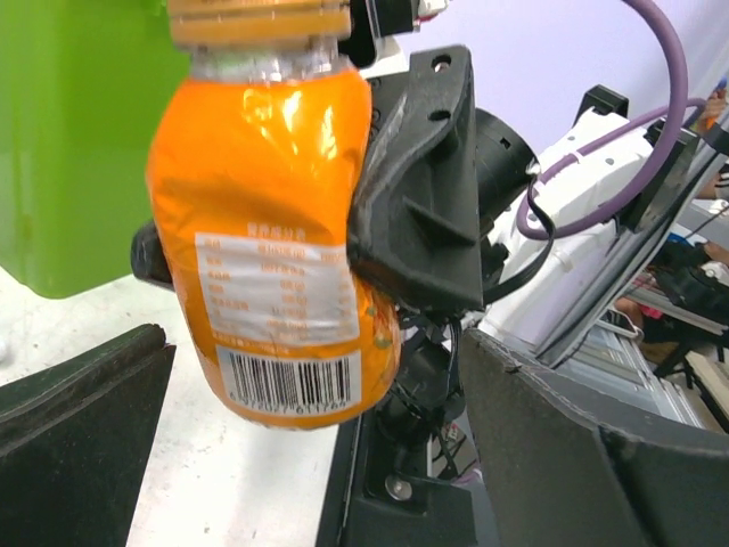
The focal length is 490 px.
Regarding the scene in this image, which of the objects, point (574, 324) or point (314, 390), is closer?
point (314, 390)

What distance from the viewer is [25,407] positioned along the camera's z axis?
0.258 ft

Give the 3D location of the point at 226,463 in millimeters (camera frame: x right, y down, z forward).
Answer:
(-137, 187, 474)

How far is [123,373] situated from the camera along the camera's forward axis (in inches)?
4.39

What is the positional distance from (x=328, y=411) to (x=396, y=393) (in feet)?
1.407

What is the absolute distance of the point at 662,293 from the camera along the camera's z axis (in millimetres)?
1361

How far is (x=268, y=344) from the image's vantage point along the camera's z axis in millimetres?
117

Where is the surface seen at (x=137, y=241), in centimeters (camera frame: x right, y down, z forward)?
(-6.0, -0.9, 12.6)

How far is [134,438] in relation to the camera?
0.387 ft

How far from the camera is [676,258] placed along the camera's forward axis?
4.612 ft

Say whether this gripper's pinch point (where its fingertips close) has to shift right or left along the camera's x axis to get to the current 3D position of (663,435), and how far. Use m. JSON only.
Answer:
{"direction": "right", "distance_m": 0.059}

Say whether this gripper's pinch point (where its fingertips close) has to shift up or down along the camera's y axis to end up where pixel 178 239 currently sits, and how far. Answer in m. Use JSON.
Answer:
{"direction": "up", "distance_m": 0.027}

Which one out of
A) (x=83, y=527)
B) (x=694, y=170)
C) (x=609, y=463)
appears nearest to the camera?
(x=609, y=463)

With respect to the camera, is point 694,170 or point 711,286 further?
point 711,286

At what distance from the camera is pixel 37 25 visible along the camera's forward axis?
368mm

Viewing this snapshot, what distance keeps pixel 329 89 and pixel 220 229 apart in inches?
1.52

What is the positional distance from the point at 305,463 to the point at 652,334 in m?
1.448

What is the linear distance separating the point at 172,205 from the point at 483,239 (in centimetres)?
24.0

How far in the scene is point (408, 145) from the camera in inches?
6.03

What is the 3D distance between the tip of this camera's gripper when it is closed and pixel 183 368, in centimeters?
44.6

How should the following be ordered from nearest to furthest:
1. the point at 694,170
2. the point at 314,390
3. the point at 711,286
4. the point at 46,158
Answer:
the point at 314,390 → the point at 46,158 → the point at 694,170 → the point at 711,286

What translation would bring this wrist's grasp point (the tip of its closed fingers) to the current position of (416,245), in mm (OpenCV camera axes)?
(32, -27, 2)

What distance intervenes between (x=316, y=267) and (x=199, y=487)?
1.371 feet

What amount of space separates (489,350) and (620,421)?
43 mm

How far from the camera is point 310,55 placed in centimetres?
10.6

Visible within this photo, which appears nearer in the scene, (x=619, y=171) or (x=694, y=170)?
(x=619, y=171)

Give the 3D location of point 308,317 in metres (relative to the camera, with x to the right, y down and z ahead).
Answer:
(-0.013, 0.010, 0.113)
